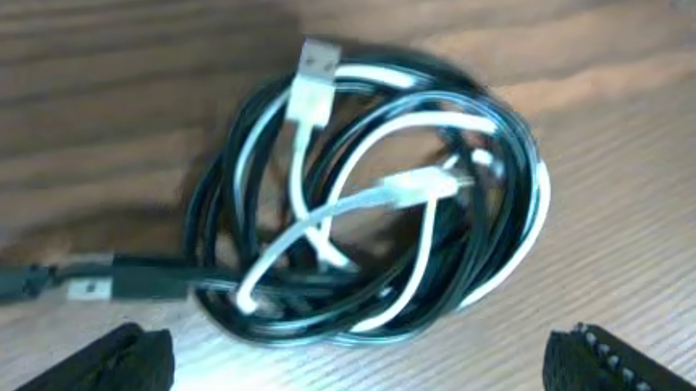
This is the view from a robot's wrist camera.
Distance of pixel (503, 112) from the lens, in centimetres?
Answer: approximately 19.7 cm
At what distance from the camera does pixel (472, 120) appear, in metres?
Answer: approximately 0.195 m
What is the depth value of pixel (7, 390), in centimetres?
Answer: approximately 15.8 cm
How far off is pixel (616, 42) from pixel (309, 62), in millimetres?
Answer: approximately 159 mm
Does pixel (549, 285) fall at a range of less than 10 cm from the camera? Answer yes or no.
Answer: no
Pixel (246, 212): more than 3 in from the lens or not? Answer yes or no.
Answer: yes
